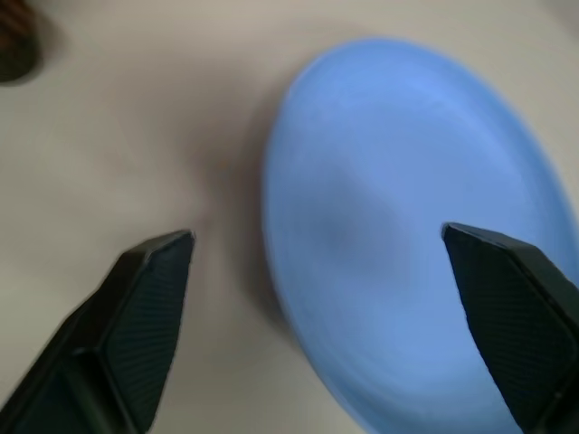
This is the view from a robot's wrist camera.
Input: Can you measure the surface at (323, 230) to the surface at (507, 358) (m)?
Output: 0.081 m or so.
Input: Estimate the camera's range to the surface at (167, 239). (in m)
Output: It's 0.084 m away.
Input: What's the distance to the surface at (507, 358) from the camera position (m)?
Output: It's 0.073 m away.
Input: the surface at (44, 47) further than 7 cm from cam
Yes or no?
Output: yes
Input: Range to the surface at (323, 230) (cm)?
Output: Close to 14.4 cm.
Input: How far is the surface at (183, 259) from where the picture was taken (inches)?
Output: The depth is 3.6 in.
